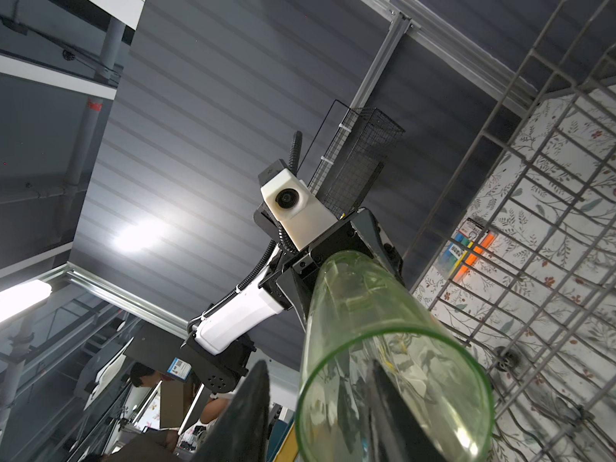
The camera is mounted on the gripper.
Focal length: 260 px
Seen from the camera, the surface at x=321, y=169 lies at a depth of 0.70 m.
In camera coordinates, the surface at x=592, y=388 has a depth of 0.29 m.
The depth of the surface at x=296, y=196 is 0.24 m.
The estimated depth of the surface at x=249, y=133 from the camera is 0.69 m.
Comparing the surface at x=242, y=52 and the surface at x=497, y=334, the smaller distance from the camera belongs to the surface at x=497, y=334.
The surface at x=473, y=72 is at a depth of 0.63 m.
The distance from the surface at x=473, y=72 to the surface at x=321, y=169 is 0.44 m.
